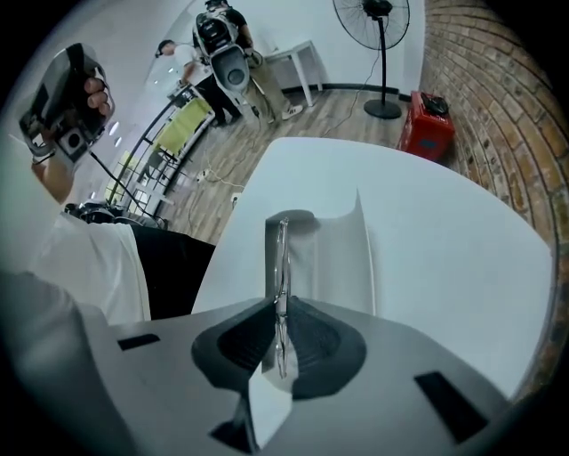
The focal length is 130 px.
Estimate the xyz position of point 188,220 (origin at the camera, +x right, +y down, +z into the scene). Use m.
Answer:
(-1.113, -0.111, 1.382)

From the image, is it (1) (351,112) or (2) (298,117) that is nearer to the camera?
(1) (351,112)

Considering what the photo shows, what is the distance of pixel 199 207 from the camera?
1.36 meters

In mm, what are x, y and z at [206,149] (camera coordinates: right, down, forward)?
(-1167, -1219, 1688)

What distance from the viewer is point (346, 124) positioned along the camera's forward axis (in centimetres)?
100.3

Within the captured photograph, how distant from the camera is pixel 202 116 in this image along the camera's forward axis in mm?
1661

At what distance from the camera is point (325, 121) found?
1089 millimetres

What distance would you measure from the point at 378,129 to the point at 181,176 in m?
2.60

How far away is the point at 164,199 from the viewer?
5.174 ft

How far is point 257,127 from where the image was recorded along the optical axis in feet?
4.60

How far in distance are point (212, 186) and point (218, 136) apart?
999 mm

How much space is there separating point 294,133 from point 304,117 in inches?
11.02

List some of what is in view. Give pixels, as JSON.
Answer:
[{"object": "open glasses case", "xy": [338, 254]}]

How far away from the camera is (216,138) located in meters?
1.68

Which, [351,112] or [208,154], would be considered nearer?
[351,112]

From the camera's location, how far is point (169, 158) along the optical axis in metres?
1.62

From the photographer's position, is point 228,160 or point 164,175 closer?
point 228,160

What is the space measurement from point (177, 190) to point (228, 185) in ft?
3.77
